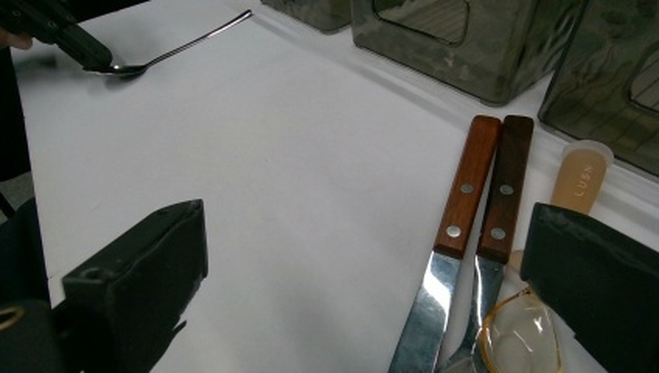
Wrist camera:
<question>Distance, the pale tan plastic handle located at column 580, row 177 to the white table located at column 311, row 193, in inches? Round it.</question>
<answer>approx 5 inches</answer>
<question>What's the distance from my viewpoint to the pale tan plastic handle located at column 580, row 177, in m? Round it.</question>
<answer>About 0.15 metres from the camera.</answer>
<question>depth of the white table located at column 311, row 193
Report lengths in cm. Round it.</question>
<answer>The camera is 19 centimetres from the white table located at column 311, row 193.</answer>
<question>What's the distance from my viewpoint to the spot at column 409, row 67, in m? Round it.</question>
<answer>0.26 metres or so.</answer>
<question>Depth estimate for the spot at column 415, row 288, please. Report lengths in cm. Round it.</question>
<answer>The depth is 14 centimetres.</answer>
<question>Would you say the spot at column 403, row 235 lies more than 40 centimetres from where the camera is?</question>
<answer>No.</answer>
